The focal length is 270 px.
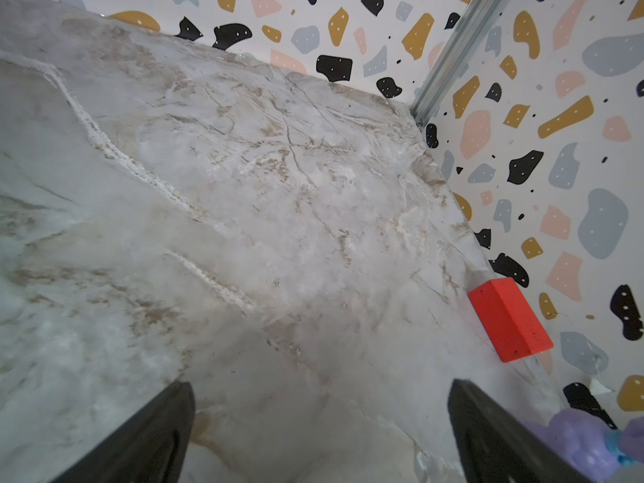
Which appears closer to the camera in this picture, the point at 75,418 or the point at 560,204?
the point at 75,418

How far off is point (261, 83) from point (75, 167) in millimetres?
210

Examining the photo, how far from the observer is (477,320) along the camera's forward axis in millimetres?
235

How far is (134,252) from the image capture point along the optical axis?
0.568 feet

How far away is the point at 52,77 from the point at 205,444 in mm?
294

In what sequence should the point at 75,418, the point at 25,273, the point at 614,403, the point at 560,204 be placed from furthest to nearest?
the point at 560,204, the point at 614,403, the point at 25,273, the point at 75,418

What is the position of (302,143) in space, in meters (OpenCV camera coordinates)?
(-0.020, -0.097, 0.288)

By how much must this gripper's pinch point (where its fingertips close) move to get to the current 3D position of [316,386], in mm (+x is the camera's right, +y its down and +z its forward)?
(-4, 32, 69)

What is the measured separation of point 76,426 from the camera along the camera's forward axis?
0.407ft

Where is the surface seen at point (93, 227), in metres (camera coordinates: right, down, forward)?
(-0.145, -0.008, 0.173)

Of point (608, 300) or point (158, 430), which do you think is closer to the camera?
point (158, 430)

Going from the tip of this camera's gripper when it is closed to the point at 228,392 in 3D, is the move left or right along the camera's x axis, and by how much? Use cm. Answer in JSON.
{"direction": "left", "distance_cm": 5.3}

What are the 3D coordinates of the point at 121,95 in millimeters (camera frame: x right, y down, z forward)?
(-178, -121, 242)

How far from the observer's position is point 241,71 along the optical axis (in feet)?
1.058

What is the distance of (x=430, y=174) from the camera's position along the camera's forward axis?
33.8 cm

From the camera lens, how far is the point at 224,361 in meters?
0.157

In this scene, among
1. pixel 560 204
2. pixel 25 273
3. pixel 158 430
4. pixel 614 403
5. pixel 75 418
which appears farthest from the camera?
pixel 560 204

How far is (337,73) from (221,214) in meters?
0.313

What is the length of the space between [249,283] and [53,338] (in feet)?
0.330

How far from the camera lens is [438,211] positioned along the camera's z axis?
11.89 inches

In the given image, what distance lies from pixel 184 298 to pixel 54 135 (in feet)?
0.510

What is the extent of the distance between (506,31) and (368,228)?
32.5cm

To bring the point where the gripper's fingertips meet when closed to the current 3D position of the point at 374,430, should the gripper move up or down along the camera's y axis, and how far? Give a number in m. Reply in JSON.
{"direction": "down", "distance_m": 0.055}

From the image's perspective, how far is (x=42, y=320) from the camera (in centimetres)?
14.0

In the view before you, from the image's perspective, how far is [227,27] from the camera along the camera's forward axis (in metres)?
0.349

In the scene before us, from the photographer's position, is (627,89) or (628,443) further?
(627,89)

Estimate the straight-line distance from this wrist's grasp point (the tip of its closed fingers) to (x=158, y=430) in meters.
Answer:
0.051
